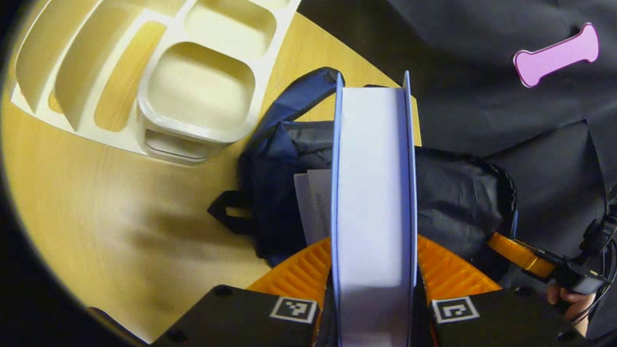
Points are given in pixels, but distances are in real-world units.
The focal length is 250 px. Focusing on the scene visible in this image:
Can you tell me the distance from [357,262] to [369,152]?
5.8cm

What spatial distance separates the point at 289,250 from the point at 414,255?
265 mm

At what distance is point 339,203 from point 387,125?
0.048 meters

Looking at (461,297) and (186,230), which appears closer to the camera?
(461,297)

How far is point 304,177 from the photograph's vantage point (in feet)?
1.113

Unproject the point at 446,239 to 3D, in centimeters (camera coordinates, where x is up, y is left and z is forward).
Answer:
(-10.9, -17.4, 28.1)

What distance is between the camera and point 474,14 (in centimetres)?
31.2

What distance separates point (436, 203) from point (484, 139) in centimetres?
58.0

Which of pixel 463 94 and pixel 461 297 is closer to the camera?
pixel 461 297

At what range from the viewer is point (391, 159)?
10.7cm

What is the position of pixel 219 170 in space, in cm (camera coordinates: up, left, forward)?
(0.0, 12.3, 32.3)

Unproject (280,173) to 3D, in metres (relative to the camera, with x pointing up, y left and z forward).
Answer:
(-0.001, 0.039, 0.336)

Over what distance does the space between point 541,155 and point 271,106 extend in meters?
0.890

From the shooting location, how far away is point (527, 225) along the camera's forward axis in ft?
2.230

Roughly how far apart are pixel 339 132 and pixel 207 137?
113mm

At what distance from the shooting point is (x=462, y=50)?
0.423 meters

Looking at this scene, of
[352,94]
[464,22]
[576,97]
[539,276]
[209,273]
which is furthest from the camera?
[576,97]

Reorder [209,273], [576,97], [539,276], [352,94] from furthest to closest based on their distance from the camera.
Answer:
[576,97] > [209,273] > [539,276] > [352,94]

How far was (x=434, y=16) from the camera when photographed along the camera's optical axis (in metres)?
0.353

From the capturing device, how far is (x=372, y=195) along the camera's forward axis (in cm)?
10.7

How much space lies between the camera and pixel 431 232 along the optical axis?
288 millimetres

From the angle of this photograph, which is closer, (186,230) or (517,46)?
(186,230)

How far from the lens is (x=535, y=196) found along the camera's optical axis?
0.623m
